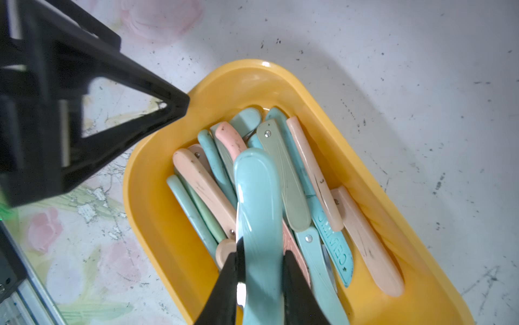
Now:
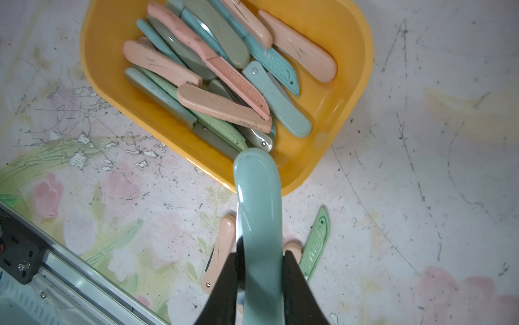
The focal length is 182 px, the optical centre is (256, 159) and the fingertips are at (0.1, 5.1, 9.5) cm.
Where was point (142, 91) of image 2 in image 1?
[179, 210]
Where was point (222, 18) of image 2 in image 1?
[294, 171]
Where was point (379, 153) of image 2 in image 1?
out of view
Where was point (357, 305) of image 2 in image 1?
out of view
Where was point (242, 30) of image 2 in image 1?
[310, 187]
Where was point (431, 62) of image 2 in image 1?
out of view
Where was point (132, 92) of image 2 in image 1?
[164, 208]
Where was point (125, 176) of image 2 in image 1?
[130, 255]
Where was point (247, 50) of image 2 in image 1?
[309, 213]
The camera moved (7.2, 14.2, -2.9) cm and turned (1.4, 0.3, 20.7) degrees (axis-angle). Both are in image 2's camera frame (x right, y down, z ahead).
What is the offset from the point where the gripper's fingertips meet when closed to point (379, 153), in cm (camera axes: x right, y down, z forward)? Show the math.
In image 1: out of view, so can't triangulate
Depth by eye ~ 19.5 cm
Right of the camera = (x - centre x) * depth / focal length = (379 - 256) * 19.5 / 182 = 13.2 cm
Down from the camera = (y - centre y) * depth / focal length = (153 - 159) * 19.5 / 182 = -0.6 cm
Offset = (right, down, depth) - fingertips = (13.2, -0.6, 19.5) - (0.1, 5.1, 9.5) = (13.1, -5.7, 10.0) cm
Between the fingers? no
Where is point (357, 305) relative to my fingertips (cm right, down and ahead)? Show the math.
In image 1: out of view, so can't triangulate
Depth by eye ~ 20.9 cm
Right of the camera ~ 11.6 cm
Down from the camera ~ 15.7 cm
Offset = (right, down, depth) - fingertips = (11.6, 15.7, 20.9) - (0.1, 5.1, 9.5) = (11.5, 10.6, 11.4) cm
Between the fingers? no
